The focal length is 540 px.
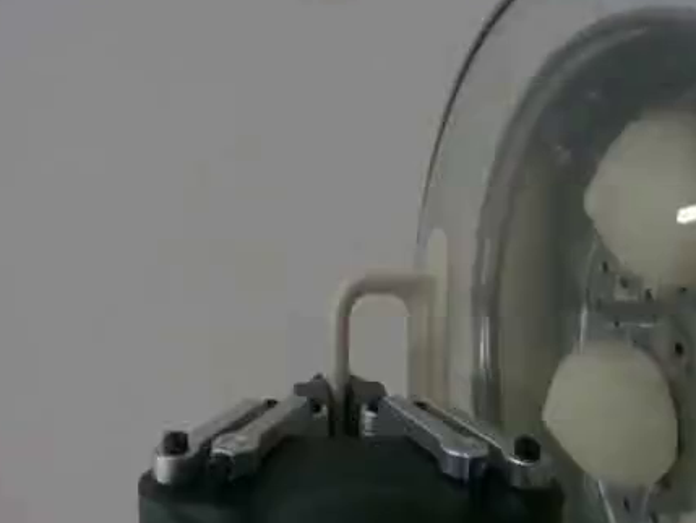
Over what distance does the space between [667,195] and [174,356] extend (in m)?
0.412

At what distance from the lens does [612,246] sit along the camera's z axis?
0.824ft

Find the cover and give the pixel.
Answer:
(484,229)

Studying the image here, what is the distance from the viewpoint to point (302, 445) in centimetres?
13.9

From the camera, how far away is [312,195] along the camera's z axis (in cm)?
55.0

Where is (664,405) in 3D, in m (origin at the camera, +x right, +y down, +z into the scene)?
(0.146, 0.066, 0.259)

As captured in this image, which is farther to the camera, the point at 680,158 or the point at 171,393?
the point at 171,393

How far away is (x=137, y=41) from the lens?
0.551 m

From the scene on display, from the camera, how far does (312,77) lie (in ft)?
1.894

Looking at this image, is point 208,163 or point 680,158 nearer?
point 680,158

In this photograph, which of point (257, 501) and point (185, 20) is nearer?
point (257, 501)

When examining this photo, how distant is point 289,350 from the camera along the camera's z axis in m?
0.512

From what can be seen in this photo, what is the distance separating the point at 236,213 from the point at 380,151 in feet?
0.546

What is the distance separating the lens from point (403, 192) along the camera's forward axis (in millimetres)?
566

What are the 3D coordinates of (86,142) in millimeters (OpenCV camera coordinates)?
(-265, -121, 520)

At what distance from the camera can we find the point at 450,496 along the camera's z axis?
118mm

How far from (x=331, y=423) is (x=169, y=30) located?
1.725 feet

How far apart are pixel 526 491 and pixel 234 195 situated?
1.496ft
